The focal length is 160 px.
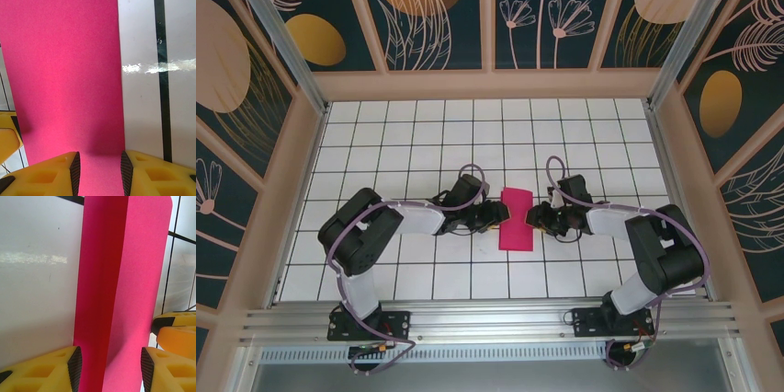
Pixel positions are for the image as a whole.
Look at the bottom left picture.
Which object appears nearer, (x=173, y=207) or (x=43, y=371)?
(x=43, y=371)

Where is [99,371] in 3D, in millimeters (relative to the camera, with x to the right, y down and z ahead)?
(1, 50, 104)

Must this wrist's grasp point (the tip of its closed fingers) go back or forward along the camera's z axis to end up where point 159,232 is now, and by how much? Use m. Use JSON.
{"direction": "forward", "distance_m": 0.028}

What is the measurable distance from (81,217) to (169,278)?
0.127 metres

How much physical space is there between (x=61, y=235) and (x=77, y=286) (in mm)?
27

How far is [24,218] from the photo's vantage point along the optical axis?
6.5 centimetres

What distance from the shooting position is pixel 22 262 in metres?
0.068

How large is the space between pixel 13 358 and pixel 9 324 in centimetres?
1.7

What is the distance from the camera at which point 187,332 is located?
4.65 inches

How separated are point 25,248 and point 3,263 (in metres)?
0.010

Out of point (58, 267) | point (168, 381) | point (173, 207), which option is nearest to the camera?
point (168, 381)

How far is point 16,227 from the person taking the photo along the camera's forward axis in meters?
0.064

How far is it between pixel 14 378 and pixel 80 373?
0.039 m

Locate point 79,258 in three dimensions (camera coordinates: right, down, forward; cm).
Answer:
(-1.0, -1.9, 8.8)

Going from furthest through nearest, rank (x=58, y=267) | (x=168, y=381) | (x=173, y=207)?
(x=173, y=207) > (x=58, y=267) > (x=168, y=381)

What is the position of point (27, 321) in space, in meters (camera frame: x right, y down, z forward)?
(-0.032, 0.012, 0.075)

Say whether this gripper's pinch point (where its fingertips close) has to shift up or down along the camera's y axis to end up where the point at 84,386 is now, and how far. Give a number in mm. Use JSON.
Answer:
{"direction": "down", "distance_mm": 25}

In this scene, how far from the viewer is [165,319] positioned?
0.528 feet

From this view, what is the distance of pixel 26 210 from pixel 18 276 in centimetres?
2.6

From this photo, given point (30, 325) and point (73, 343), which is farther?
point (73, 343)

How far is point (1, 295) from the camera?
0.066 meters

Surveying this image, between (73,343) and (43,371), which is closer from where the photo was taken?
(43,371)

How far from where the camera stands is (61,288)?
3.27 inches

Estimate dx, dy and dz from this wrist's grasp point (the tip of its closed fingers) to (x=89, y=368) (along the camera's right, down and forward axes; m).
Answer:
(-0.013, 0.012, 0.008)

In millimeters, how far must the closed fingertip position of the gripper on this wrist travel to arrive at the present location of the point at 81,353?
17

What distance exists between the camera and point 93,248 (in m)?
0.087

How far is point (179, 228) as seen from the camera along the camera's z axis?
0.538 feet
